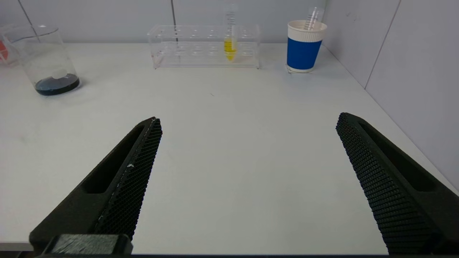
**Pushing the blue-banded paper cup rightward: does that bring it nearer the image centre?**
no

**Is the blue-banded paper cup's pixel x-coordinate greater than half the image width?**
yes

